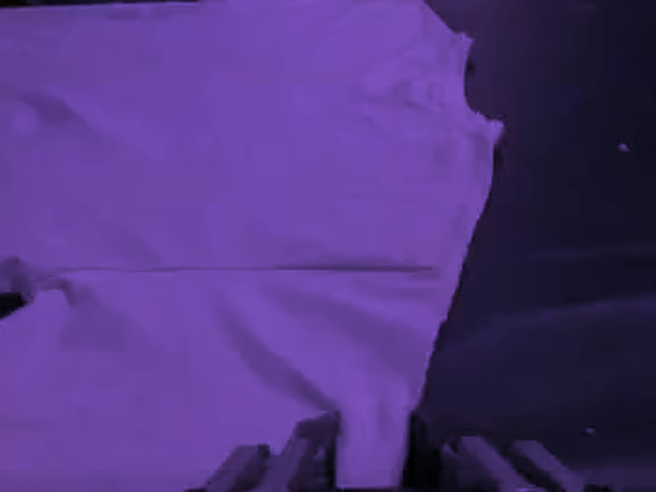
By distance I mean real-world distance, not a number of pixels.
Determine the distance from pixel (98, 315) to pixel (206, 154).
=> 13.6 cm
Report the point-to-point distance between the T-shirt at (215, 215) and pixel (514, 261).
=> 15.2 cm
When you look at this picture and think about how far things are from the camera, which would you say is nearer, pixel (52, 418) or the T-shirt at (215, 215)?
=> Pixel (52, 418)
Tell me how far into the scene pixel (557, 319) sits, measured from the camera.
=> 24.4 cm
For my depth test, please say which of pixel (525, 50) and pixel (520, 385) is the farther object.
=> Pixel (525, 50)
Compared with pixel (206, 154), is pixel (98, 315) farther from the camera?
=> No
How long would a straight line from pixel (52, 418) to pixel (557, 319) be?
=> 20.1 cm
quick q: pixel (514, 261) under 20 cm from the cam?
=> No
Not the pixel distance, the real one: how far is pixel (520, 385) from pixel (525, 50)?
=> 31.2 cm
